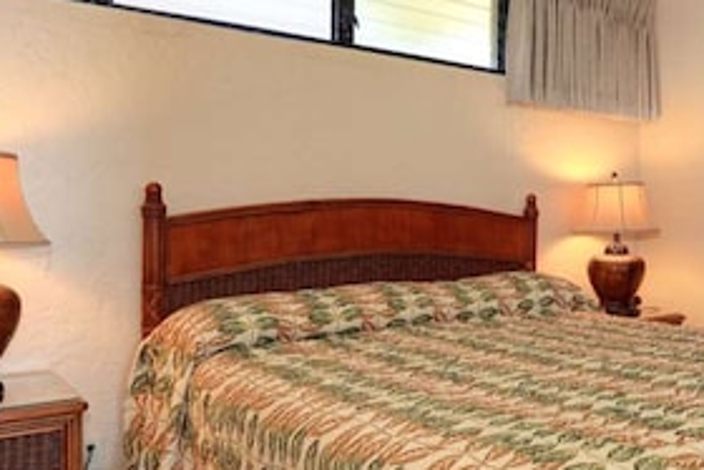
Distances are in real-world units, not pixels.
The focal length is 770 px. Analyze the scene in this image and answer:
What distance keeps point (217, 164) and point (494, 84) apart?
59.8 inches

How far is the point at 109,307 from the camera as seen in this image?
3.07 m

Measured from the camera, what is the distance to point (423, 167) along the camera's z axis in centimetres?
374

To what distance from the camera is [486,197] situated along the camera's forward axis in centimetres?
395

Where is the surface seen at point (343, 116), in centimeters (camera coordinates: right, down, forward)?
(-2, -52, 350)

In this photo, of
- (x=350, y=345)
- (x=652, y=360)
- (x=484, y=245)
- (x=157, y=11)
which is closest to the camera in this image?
(x=652, y=360)

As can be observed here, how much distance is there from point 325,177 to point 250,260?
0.51 m

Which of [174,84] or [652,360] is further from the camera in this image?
[174,84]

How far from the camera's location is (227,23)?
3.29m

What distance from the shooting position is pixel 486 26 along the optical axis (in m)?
4.00

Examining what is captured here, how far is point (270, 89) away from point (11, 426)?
1555mm

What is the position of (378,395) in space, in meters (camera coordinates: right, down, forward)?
(0.08, 0.41, 1.98)

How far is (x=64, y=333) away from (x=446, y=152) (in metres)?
1.81

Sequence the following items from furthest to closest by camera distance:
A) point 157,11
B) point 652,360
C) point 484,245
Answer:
1. point 484,245
2. point 157,11
3. point 652,360

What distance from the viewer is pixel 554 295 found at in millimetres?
3374

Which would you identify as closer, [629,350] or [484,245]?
[629,350]

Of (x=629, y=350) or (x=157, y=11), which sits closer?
(x=629, y=350)

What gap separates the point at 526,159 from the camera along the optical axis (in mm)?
4078

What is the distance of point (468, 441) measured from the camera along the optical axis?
5.06 ft

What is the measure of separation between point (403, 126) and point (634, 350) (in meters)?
1.69

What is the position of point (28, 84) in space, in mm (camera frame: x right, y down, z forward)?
(-1044, -510, 2933)

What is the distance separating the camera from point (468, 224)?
381 centimetres

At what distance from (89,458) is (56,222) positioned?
2.80 ft
